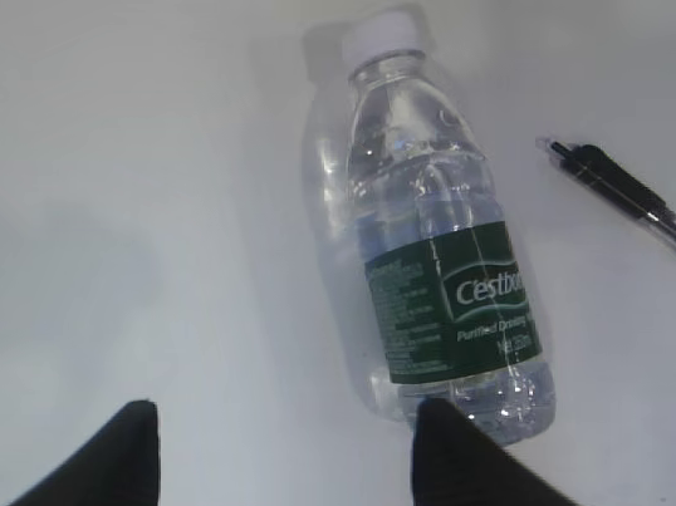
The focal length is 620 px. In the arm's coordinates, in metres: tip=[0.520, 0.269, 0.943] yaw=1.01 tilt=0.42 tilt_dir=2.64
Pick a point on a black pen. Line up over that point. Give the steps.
Black pen: at (584, 162)
Where the gripper would land: (289, 365)
Gap right in the picture ~ 0.133 m
Gap up in the picture ~ 0.094 m
Picture right, in the arm's axes = (cos(yaw), sin(yaw)) = (cos(1.01), sin(1.01)) = (0.532, 0.847)
Picture up, in the arm's axes = (-sin(yaw), cos(yaw)) = (-0.847, 0.532)
Move = gap right * picture right + gap up * picture up = 0.133 * (0.532, 0.847) + 0.094 * (-0.847, 0.532) = (-0.009, 0.163) m
Goal = tip + move = (0.520, 0.269) + (-0.009, 0.163) = (0.511, 0.432) m
Distance to move = sqrt((-0.009)**2 + 0.163**2) = 0.163 m
Lined up to begin with (within 0.02 m)? 0.163 >= 0.02, so no
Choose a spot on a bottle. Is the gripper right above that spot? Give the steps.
Bottle: at (456, 327)
Where the gripper would land: (289, 365)
Gap right in the picture ~ 0.062 m
Gap up in the picture ~ 0.020 m
Picture right, in the arm's axes = (cos(yaw), sin(yaw)) = (cos(1.01), sin(1.01)) = (0.532, 0.847)
Picture up, in the arm's axes = (-sin(yaw), cos(yaw)) = (-0.847, 0.532)
Move = gap right * picture right + gap up * picture up = 0.062 * (0.532, 0.847) + 0.020 * (-0.847, 0.532) = (0.016, 0.063) m
Goal = tip + move = (0.520, 0.269) + (0.016, 0.063) = (0.536, 0.332) m
Distance to move = sqrt(0.016**2 + 0.063**2) = 0.065 m
Lined up (within 0.02 m)? 0.065 >= 0.02, so no
